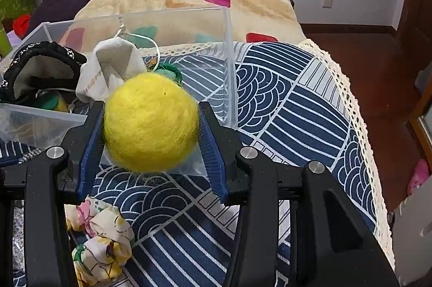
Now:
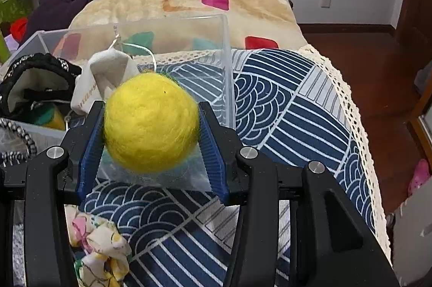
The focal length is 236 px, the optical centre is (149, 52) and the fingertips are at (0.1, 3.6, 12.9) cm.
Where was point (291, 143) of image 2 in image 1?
[291, 130]
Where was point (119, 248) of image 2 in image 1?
[122, 232]
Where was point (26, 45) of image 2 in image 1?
[32, 36]
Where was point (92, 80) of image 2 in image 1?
[97, 67]
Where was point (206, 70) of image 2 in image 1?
[208, 62]
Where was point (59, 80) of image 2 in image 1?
[65, 68]
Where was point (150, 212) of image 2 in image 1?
[153, 197]
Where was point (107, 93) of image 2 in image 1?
[112, 82]
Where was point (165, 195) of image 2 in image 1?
[168, 180]
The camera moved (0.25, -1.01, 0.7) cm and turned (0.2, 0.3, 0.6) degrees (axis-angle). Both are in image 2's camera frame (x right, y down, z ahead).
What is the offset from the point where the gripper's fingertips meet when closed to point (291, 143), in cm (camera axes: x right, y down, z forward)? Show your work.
Same point in image 1: (291, 130)
Lens distortion: too large to triangulate
Estimated depth ≈ 16.1 cm
Right of the camera ≈ 12.0 cm
Down from the camera ≈ 7.7 cm
From the fingertips = (right, down, depth) - fingertips = (12.0, 7.7, 16.1) - (0.1, 3.6, 12.9) = (11.9, 4.1, 3.2) cm
Would the fingertips close on that exact spot? no
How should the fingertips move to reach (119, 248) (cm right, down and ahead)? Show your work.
Same point in image 1: (122, 232)
Lens distortion: too large to triangulate
Estimated depth ≈ 11.5 cm
Right of the camera ≈ -2.0 cm
Down from the camera ≈ 13.1 cm
From the fingertips = (right, down, depth) - fingertips = (-2.0, 13.1, 11.5) - (0.1, 3.6, 12.9) = (-2.1, 9.5, -1.4) cm
Would the fingertips close on that exact spot? no
